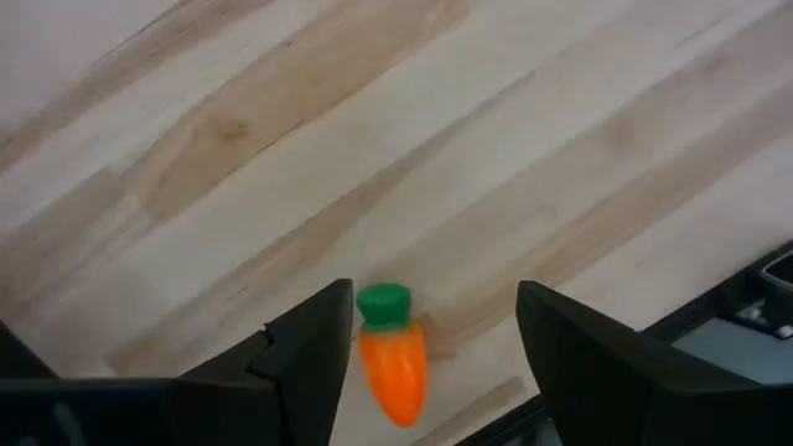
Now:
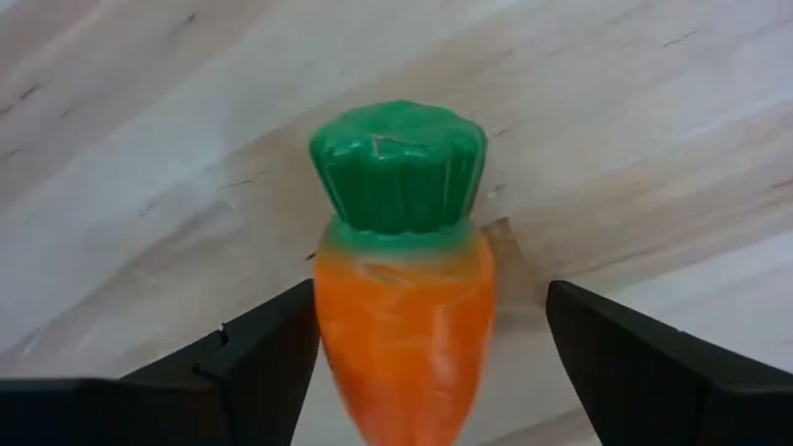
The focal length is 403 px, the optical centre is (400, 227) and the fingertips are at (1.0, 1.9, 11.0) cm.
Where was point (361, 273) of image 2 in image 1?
[375, 339]
